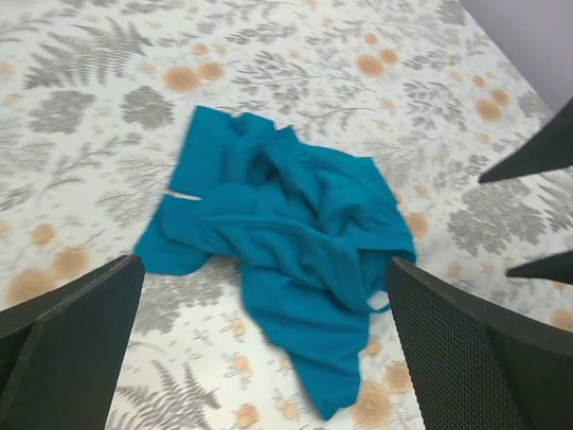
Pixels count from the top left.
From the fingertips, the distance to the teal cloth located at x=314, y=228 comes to 236 millimeters.
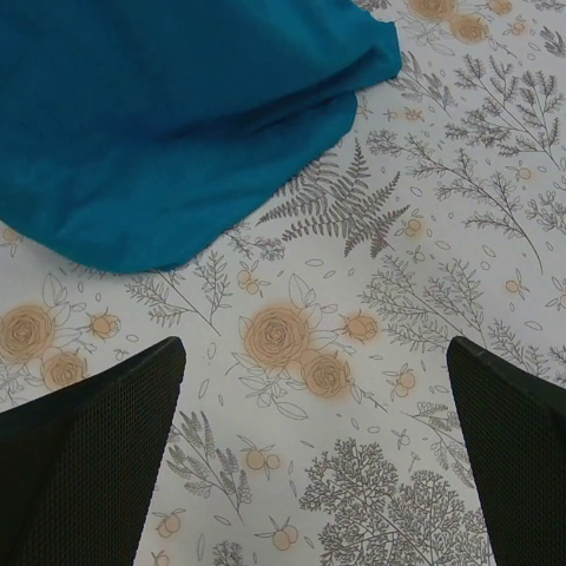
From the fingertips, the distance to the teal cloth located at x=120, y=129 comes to 241 millimeters.
